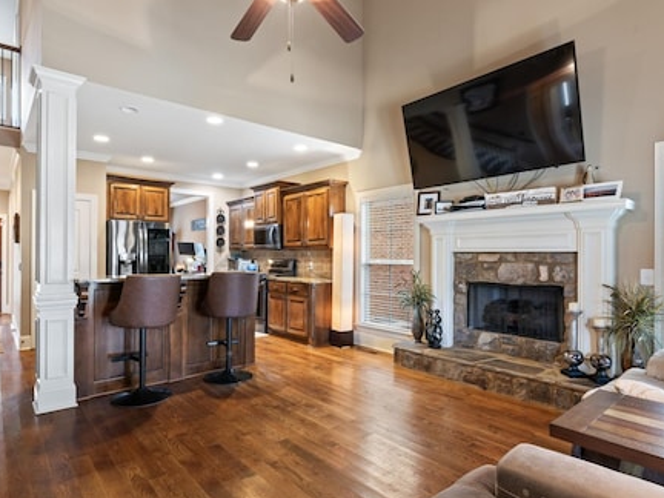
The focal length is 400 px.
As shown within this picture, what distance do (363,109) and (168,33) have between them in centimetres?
270

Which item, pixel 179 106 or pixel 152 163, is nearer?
pixel 179 106

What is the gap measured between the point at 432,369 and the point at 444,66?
3.44 m

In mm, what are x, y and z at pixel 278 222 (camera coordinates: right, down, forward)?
(-891, -439, 6673)

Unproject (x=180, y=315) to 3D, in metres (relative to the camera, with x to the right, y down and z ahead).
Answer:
(-1.53, 0.67, 3.99)

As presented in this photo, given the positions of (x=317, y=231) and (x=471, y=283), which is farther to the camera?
(x=317, y=231)

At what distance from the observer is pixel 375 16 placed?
563cm

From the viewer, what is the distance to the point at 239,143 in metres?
5.27

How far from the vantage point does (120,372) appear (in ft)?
11.9

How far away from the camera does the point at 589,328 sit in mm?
3639

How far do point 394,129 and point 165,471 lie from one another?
4.50 meters

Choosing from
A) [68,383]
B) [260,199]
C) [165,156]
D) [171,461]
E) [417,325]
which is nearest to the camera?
[171,461]

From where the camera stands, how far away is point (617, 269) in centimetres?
356

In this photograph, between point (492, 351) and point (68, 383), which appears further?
point (492, 351)

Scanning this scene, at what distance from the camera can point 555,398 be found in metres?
3.36

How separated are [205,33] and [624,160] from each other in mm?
4082

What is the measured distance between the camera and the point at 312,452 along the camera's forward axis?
255 centimetres

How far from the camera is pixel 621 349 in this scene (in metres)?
3.42

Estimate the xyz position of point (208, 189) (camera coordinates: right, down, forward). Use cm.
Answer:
(-245, -116, 789)

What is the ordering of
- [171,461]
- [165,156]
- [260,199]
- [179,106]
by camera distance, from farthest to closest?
[260,199] → [165,156] → [179,106] → [171,461]

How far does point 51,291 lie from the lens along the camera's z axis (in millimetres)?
3108

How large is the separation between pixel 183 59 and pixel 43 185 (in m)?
1.82

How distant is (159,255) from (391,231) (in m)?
3.90
